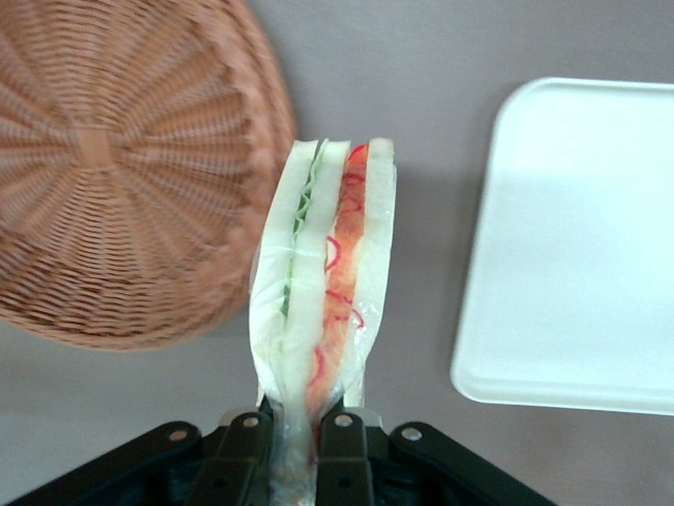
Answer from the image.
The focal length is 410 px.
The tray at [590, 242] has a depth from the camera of thirty-two centimetres.
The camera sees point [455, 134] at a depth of twenty-nine centimetres.
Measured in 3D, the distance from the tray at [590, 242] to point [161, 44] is thirty-four centimetres.
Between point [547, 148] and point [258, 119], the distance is twenty centimetres.
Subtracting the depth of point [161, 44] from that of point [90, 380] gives twelve centimetres.
